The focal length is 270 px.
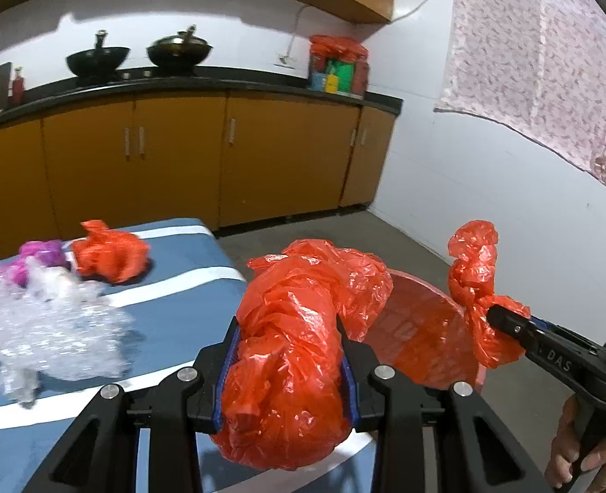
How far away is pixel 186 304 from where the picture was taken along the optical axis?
294mm

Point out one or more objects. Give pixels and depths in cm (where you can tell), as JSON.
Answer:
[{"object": "big crumpled orange bag", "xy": [301, 347], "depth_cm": 8.8}, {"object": "desk", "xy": [184, 303], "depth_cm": 29.4}, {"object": "purple bag", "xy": [39, 256]}]

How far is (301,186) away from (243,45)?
39.11 inches

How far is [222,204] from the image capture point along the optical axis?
3.952 ft

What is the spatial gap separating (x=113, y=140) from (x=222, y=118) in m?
0.453

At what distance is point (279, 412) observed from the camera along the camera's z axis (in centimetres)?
7.3

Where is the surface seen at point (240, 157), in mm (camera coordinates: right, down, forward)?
(-277, -402, 1125)

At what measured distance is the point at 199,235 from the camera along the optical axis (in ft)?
1.395

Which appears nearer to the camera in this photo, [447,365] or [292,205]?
[447,365]

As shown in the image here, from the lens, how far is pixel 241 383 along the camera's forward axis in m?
0.073

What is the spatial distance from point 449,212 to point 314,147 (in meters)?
0.900

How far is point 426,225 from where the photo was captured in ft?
5.271

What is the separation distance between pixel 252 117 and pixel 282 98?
173 millimetres

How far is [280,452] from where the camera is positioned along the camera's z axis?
0.070m

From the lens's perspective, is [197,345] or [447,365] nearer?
[197,345]

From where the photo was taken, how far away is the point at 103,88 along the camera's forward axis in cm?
60.4

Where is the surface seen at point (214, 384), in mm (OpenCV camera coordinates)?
(-26, 41, 70)

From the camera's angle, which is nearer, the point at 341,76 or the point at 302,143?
the point at 302,143
